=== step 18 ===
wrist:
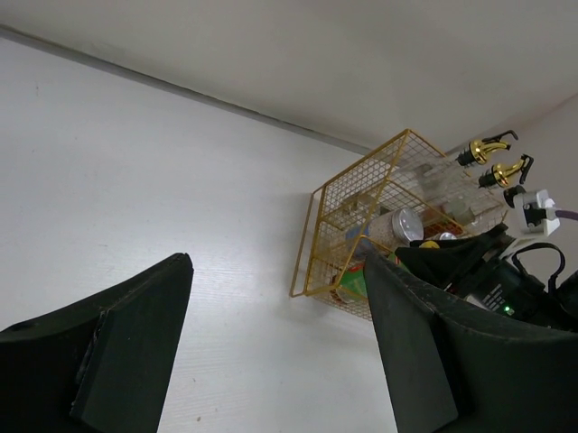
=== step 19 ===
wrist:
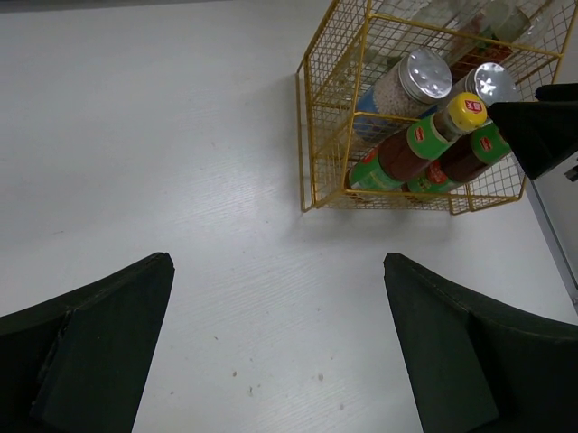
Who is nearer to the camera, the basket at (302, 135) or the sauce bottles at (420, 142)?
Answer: the sauce bottles
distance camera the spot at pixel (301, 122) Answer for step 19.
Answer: ~0.508 metres
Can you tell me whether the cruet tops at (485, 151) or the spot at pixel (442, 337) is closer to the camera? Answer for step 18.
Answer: the spot at pixel (442, 337)
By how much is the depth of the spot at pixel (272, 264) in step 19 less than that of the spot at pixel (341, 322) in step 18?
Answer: 0.171 metres
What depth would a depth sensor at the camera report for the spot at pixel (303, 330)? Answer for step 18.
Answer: ~0.575 metres
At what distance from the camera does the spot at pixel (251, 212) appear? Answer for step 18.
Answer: ~0.595 metres
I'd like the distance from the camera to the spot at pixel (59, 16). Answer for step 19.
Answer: ~0.432 metres
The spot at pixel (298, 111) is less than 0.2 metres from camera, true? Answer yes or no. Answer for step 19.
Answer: no
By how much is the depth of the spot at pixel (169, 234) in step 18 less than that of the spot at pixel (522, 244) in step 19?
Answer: 0.091 metres
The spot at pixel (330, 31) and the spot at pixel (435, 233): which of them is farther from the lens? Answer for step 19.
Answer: the spot at pixel (435, 233)
